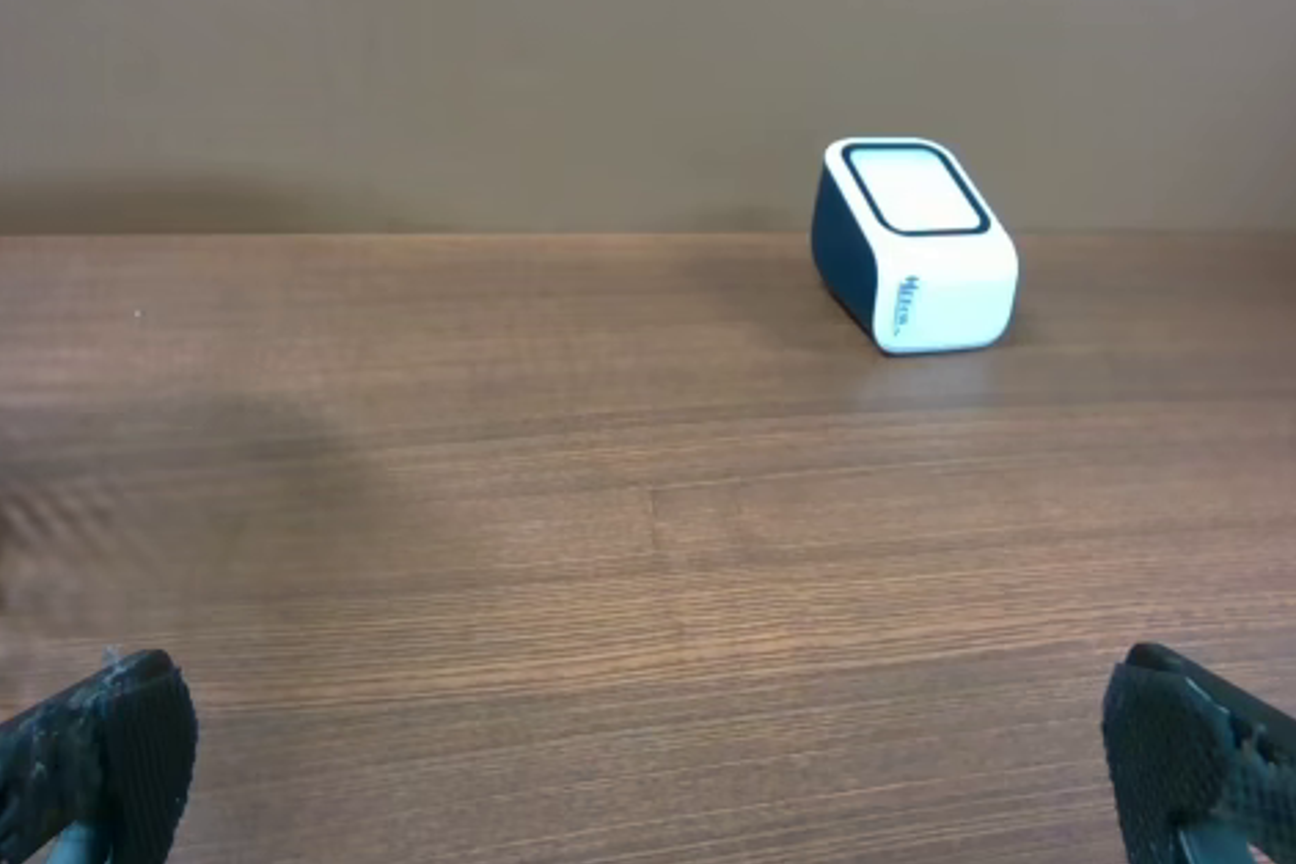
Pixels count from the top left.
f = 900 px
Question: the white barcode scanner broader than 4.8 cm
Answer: Yes

